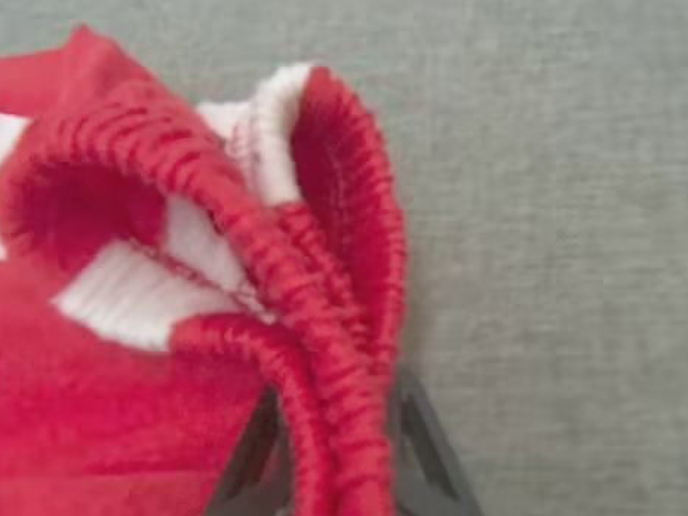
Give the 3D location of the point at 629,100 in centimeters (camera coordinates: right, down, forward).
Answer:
(5.4, -3.0, 14.2)

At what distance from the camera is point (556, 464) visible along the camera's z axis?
0.100 m

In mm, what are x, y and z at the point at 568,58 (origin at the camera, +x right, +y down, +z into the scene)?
(46, -40, 153)

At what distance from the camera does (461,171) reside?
0.455 feet

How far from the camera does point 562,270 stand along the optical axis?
120mm

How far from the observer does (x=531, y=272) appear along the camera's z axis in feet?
0.399

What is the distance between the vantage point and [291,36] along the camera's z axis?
6.99 inches

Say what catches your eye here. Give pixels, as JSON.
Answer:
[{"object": "gathered waistband", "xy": [322, 272]}]

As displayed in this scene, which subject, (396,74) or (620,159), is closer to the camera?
(620,159)

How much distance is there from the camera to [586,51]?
15.3 centimetres

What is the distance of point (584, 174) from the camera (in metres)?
0.132

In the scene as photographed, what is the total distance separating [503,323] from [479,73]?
6.2 cm

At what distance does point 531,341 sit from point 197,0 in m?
0.130

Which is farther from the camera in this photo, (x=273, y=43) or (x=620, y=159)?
(x=273, y=43)

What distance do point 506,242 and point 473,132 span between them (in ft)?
0.093

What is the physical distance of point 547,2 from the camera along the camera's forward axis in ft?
0.548
